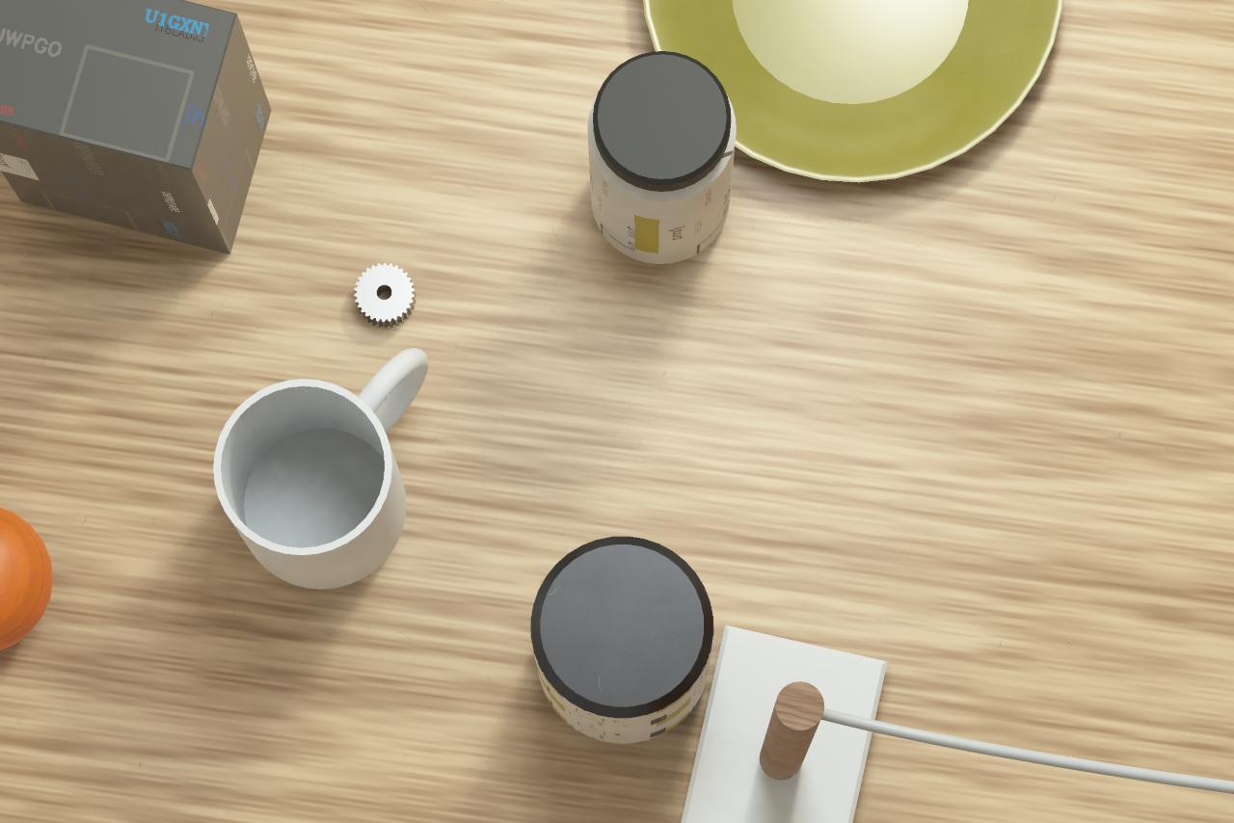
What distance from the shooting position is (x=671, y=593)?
62.32 inches

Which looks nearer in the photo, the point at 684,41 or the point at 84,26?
the point at 84,26

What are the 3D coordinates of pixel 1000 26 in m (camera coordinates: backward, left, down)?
(-1.728, -0.169, -0.169)

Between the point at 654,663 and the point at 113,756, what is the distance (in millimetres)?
257

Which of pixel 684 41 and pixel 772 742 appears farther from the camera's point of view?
pixel 684 41

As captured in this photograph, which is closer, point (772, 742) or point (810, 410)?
point (772, 742)

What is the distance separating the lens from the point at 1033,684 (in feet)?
5.530

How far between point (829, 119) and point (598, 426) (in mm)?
170

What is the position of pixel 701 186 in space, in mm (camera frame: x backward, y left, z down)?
(-1601, -34, -92)

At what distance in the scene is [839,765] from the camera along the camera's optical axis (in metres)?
1.665

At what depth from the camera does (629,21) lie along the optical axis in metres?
1.741

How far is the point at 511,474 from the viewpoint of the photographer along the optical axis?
1.704 metres

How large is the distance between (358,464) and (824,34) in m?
0.280

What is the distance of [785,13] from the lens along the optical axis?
1737 millimetres

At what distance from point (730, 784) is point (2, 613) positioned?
314 millimetres

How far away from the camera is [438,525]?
170.0 centimetres

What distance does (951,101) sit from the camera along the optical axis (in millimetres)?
1722
